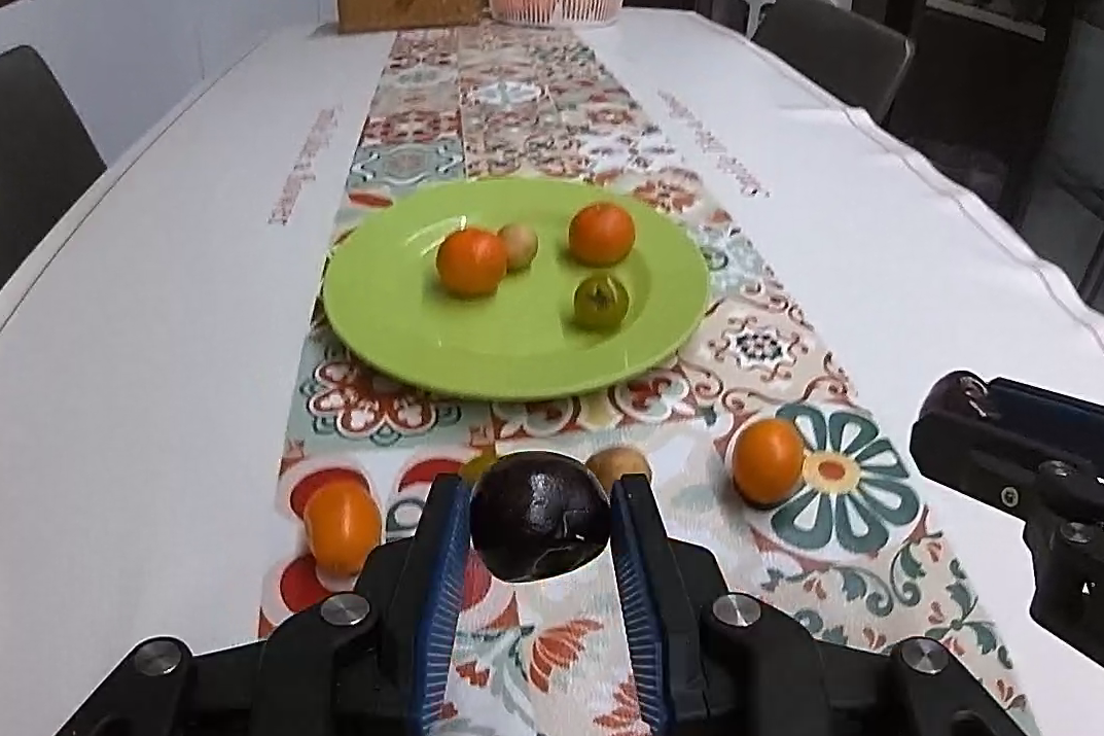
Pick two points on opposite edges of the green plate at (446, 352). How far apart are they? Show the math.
Real size ~ 22.0 cm
Opposite edges: (321, 288), (712, 288)
Apparent size = 712 - 321 = 391 px
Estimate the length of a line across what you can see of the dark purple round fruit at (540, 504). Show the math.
Real size ~ 2.7 cm
Opposite edges: (540, 451), (540, 581)
Apparent size = 581 - 451 = 130 px
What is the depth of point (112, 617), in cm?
19.9
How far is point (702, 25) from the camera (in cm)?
108.6
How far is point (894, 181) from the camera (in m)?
0.54
